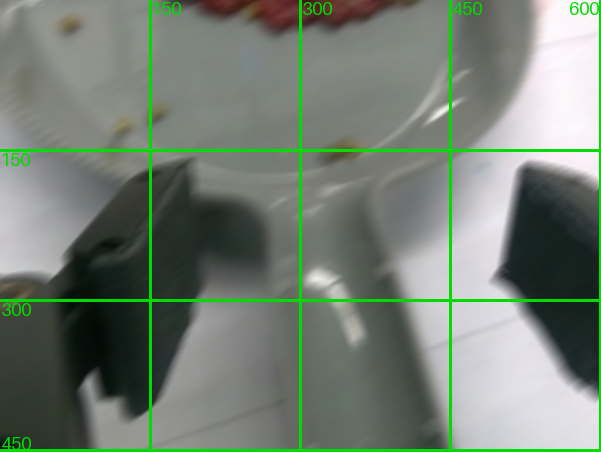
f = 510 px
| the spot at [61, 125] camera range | 6.1 in |
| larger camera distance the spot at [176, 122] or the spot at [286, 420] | the spot at [176, 122] |
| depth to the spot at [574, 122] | 7.0 in |
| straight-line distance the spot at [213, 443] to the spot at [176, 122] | 3.8 in |
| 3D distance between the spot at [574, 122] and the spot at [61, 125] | 6.7 in |
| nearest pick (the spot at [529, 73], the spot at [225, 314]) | the spot at [225, 314] |
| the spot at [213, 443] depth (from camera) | 4.9 in |
